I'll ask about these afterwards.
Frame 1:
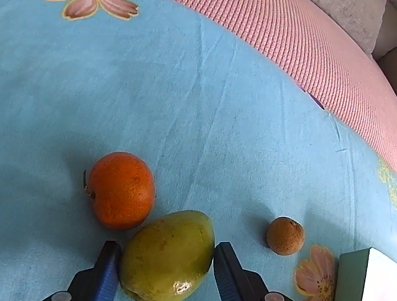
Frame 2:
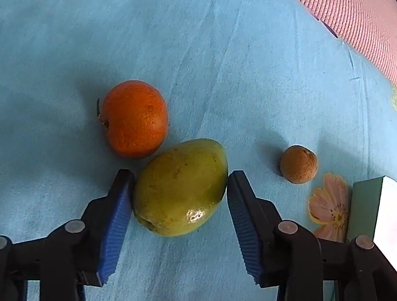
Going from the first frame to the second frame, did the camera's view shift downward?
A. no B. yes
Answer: B
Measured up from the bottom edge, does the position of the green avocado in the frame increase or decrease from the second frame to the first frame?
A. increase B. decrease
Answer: B
